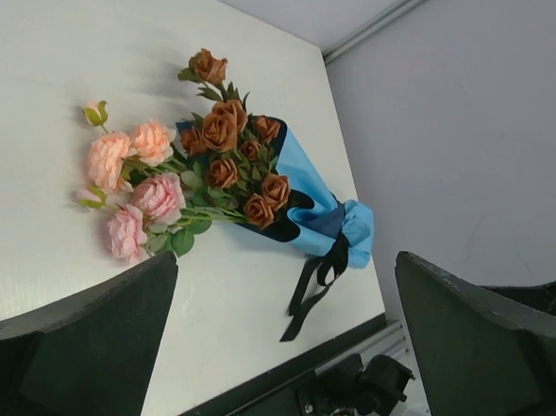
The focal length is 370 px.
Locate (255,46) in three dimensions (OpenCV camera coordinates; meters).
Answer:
(-0.048, -0.342, 0.792)

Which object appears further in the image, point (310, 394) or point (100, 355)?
point (310, 394)

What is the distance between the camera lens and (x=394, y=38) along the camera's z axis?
2.988ft

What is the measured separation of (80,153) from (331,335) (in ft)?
1.784

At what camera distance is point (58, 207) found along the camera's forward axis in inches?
17.57

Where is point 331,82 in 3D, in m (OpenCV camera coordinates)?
(0.149, -0.347, 1.027)

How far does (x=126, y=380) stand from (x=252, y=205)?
0.457m

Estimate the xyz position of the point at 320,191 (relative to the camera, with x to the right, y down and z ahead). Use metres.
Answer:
(0.078, -0.031, 0.676)

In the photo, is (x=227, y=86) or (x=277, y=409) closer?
(x=277, y=409)

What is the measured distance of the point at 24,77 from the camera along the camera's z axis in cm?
45.8

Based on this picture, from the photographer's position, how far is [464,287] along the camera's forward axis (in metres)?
0.101

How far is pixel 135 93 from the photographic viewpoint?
55.9 cm

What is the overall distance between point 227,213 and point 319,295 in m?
0.272

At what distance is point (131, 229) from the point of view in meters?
0.445

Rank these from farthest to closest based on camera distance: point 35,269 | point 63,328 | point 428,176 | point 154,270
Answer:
point 428,176
point 35,269
point 154,270
point 63,328

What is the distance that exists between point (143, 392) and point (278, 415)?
542 mm

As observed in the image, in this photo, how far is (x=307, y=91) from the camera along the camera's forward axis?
88.7cm

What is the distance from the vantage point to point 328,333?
0.723 meters

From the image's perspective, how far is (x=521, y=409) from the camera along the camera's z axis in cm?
6.7

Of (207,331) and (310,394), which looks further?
(310,394)

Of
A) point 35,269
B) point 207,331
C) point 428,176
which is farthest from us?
point 428,176

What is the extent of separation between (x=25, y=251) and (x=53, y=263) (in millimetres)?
31

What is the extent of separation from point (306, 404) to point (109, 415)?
1.996 feet
